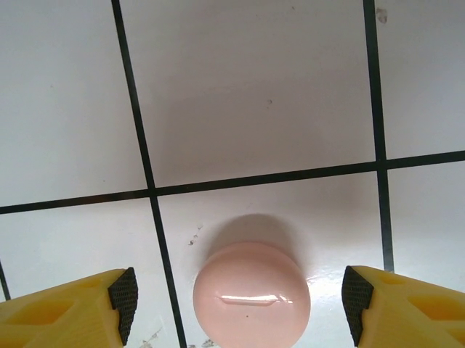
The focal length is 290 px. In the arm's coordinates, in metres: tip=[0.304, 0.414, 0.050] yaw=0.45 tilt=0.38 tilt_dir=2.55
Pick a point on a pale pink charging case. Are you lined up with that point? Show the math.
Pale pink charging case: pixel (252, 296)
Where the gripper would land: (249, 253)
Error right in the image ≈ 0.003 m
Error up in the image ≈ -0.015 m
Image right, in the arm's axes = (cos(yaw), sin(yaw)) = (cos(0.45), sin(0.45)) = (0.900, 0.435)
Image up, in the arm's axes = (-sin(yaw), cos(yaw)) = (-0.435, 0.900)
Move = error right × image right + error up × image up = 0.003 × (0.900, 0.435) + (-0.015) × (-0.435, 0.900) = (0.009, -0.012) m
Goal = tip + move = (0.304, 0.414) + (0.009, -0.012) = (0.313, 0.402) m
Distance to move = √(0.009² + (-0.012)²) = 0.015 m
Lined up (within 0.02 m)? 0.015 < 0.02, so yes
